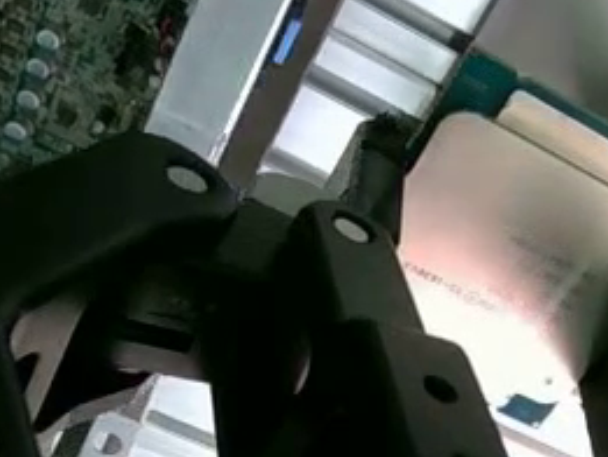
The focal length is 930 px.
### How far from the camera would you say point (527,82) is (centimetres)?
15.1 cm

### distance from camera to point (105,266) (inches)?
3.9 in

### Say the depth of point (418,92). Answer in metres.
0.369 m

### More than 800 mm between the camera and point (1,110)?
No

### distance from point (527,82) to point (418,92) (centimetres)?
22.1 cm

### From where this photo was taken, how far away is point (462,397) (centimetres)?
8.9 cm

